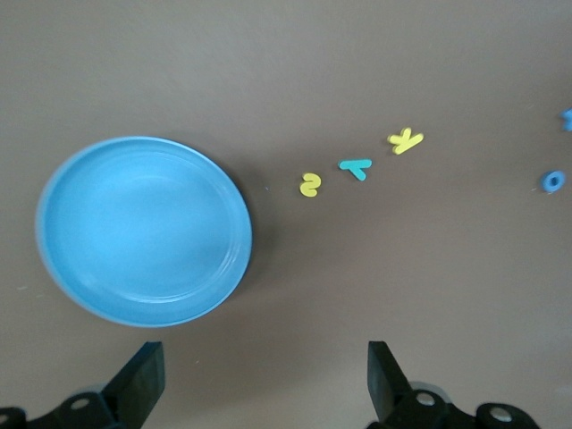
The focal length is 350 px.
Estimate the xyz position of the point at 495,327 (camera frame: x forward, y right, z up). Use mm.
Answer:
(464, 279, -147)

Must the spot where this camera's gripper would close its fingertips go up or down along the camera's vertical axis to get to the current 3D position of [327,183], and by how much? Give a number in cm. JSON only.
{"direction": "up", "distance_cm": 10.0}

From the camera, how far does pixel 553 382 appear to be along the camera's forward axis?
1.671 feet

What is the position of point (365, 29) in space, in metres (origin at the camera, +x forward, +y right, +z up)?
(0.334, 0.074, 0.184)

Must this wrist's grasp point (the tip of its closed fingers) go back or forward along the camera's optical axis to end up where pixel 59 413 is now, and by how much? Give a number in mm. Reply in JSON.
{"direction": "back", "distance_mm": 65}

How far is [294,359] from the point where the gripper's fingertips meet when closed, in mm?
288

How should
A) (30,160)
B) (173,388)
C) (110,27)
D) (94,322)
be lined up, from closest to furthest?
(110,27) < (30,160) < (94,322) < (173,388)

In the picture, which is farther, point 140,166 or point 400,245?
point 400,245

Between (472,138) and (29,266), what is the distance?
49.0 cm

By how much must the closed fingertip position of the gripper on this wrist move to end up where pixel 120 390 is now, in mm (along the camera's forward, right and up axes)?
(-51, -45, 5)

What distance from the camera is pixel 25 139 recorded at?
1.039ft

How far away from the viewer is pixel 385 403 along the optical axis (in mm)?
122

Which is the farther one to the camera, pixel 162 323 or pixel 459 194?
pixel 459 194

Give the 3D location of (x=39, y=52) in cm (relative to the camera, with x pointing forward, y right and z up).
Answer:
(29.9, -21.7, 14.5)

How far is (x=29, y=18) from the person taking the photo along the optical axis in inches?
11.48

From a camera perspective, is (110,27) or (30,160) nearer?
(110,27)

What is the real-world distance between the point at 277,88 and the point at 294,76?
0.78 inches

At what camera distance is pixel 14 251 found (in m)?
0.34

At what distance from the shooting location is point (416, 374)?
46.5 cm

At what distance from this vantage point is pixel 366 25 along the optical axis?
0.33 m

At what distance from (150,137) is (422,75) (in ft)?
0.92

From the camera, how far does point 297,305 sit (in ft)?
1.34

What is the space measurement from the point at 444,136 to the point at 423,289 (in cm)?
18.5

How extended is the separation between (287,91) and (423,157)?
16.6 centimetres

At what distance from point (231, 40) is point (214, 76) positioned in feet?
0.12

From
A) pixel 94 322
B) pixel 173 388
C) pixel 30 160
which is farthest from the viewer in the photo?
pixel 173 388

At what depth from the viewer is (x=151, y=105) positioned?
325 millimetres
